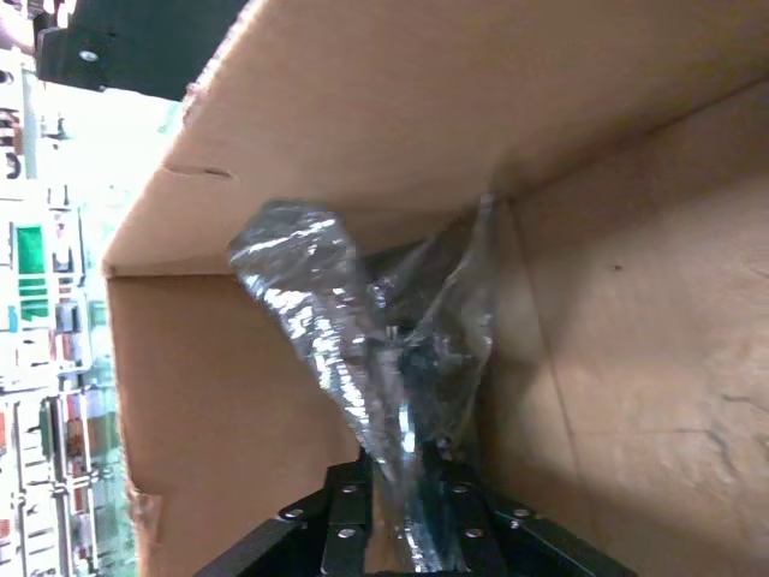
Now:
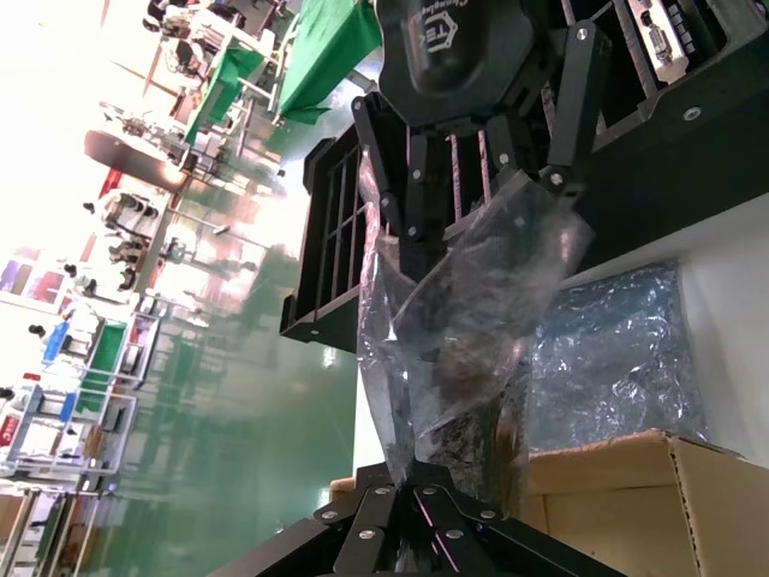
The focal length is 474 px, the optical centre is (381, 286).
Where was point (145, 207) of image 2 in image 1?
out of view
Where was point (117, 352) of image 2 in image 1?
[43, 253]
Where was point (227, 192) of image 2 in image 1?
hidden
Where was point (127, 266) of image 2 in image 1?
[6, 151]
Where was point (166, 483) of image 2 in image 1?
hidden
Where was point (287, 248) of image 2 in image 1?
hidden
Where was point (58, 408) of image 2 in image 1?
[5, 323]
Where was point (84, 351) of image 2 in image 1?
[7, 260]
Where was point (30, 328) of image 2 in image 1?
out of view
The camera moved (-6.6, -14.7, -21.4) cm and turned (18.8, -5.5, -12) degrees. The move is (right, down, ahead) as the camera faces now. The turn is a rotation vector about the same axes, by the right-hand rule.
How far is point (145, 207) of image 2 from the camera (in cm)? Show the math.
In image 1: out of view, so can't triangulate
Depth by eye: about 440.3 cm
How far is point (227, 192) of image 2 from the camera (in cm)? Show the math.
In image 1: hidden, so can't triangulate
Depth by eye: about 582.1 cm
